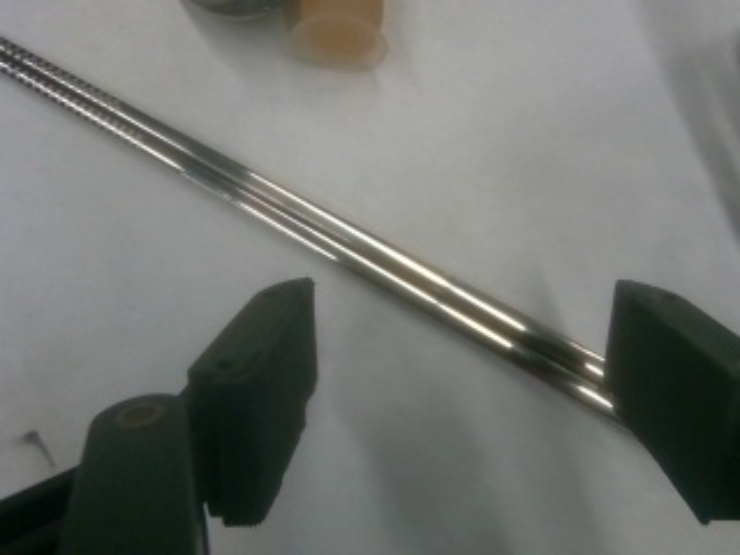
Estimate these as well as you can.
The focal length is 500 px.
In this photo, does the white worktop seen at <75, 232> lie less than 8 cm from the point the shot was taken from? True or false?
False.
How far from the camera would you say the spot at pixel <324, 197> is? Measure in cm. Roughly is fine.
12 cm.
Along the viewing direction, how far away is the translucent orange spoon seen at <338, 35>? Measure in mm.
112 mm.
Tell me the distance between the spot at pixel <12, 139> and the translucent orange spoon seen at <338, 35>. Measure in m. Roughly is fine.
0.08 m.
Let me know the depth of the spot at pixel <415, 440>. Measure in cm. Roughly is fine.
12 cm.
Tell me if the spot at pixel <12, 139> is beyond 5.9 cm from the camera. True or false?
True.
